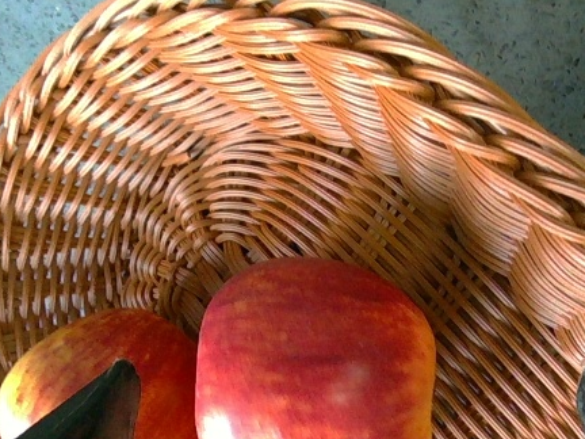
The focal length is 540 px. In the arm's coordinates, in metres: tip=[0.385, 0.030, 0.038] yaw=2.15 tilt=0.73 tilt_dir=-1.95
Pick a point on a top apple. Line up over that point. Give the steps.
Top apple: pixel (317, 388)
Going straight down, the gripper lands at: (407, 361)
Offset right in the image ≈ -0.017 m
Offset up in the image ≈ -0.006 m
Image right, in the arm's axes = (cos(yaw), sin(yaw)) = (cos(2.15), sin(2.15)) = (-0.547, 0.837)
Image up, in the arm's axes = (-sin(yaw), cos(yaw)) = (-0.837, -0.547)
Move = offset right × image right + offset up × image up = -0.017 × (-0.547, 0.837) + (-0.006) × (-0.837, -0.547) = (0.014, -0.011) m
Goal = tip + move = (0.385, 0.030) + (0.014, -0.011) = (0.399, 0.019) m
Distance to move = √(0.014² + (-0.011)²) = 0.018 m
Lined up to begin with (within 0.02 m)? 0.018 < 0.02, so yes
